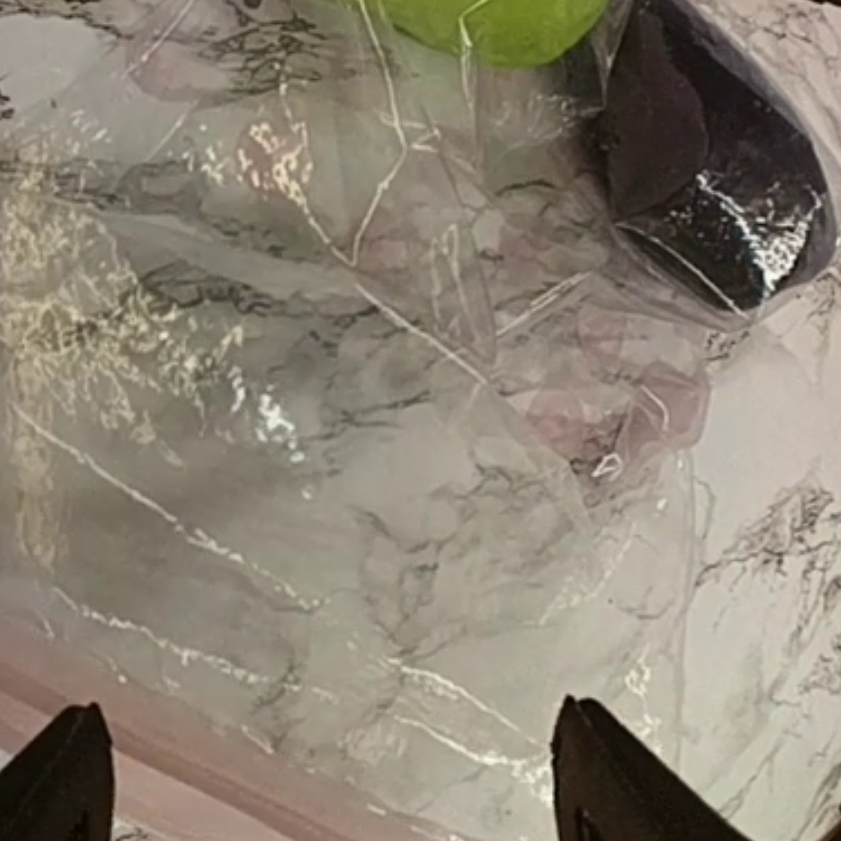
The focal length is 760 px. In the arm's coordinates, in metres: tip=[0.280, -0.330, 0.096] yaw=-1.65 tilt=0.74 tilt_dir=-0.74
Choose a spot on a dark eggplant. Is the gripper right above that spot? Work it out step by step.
Dark eggplant: at (714, 171)
Where the gripper would land: (154, 625)
Error right in the image ~ 0.150 m
Error up in the image ~ 0.120 m
Image right, in the arm's axes = (cos(yaw), sin(yaw)) = (cos(-1.65), sin(-1.65)) = (-0.079, -0.997)
Image up, in the arm's axes = (-sin(yaw), cos(yaw)) = (0.997, -0.079)
Move = error right * image right + error up * image up = 0.150 * (-0.079, -0.997) + 0.120 * (0.997, -0.079) = (0.108, -0.159) m
Target = tip + move = (0.280, -0.330) + (0.108, -0.159) = (0.388, -0.489) m
Distance to move = sqrt(0.108**2 + (-0.159)**2) = 0.192 m
Lined up (within 0.02 m)? 0.192 >= 0.02, so no
